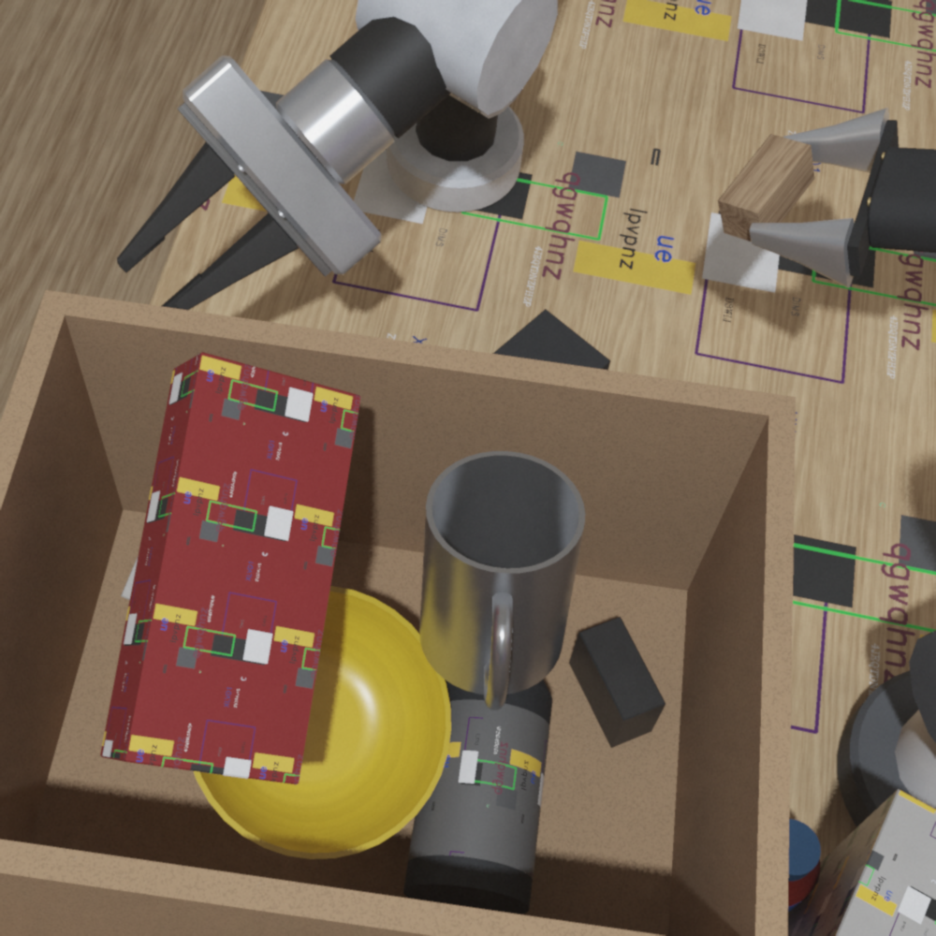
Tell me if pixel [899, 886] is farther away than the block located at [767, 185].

no

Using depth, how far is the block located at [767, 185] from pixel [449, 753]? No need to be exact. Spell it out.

thirty-six centimetres

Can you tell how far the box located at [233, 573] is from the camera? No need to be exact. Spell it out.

sixty-seven centimetres

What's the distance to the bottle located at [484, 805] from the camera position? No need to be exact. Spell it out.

seventy-six centimetres

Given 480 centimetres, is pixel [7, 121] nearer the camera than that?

yes

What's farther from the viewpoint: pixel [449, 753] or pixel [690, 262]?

pixel [690, 262]

